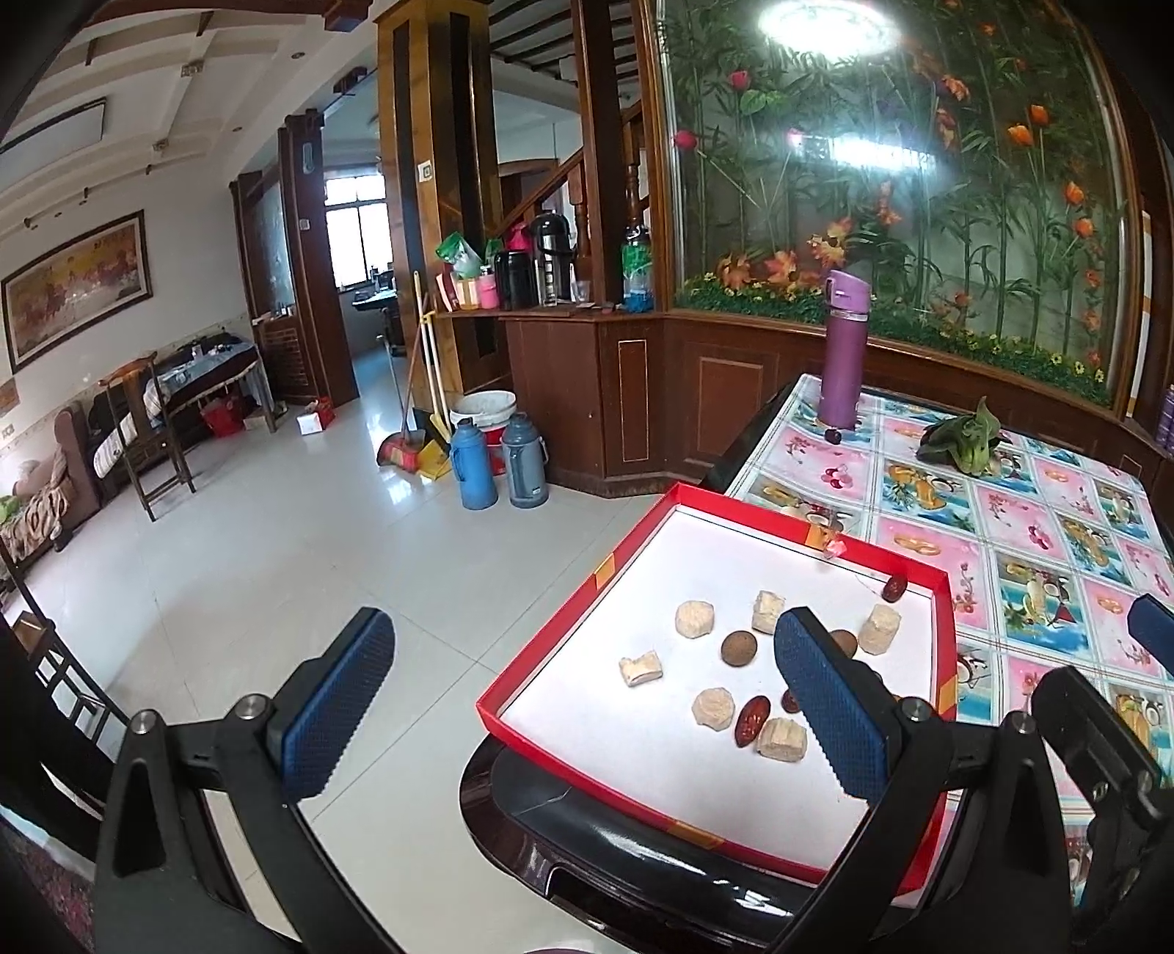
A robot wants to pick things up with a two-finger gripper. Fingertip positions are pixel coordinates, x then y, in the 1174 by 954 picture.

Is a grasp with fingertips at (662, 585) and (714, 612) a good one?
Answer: No

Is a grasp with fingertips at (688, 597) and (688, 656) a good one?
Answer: Yes

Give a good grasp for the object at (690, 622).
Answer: [[655, 623], [729, 621]]

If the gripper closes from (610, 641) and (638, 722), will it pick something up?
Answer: Yes

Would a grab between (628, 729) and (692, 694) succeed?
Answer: No

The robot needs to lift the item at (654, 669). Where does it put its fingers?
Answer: [[632, 653], [651, 699]]

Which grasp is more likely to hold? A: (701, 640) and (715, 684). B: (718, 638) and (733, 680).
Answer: B

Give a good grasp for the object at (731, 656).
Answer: [[683, 644], [787, 666]]

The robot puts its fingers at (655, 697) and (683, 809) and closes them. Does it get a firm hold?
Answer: No

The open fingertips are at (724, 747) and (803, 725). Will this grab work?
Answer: Yes

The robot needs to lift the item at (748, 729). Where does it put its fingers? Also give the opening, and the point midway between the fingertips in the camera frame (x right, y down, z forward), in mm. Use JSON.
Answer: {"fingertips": [[734, 680], [776, 782]], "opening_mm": 73, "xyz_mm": [97, 137, 213]}

